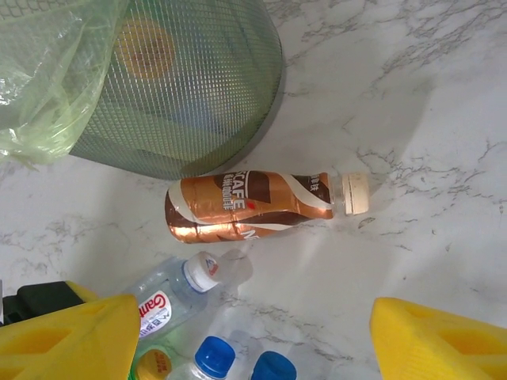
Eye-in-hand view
To be horizontally centred in the photo, the red-label bottle at (162, 300) would need to move right.
the on-screen vertical direction for getting the bin at (197, 95) to the copper bottle at (238, 208) is down
As viewed by the camera, the gripper fingers sit, relative to the copper bottle at (238, 208), on the right.
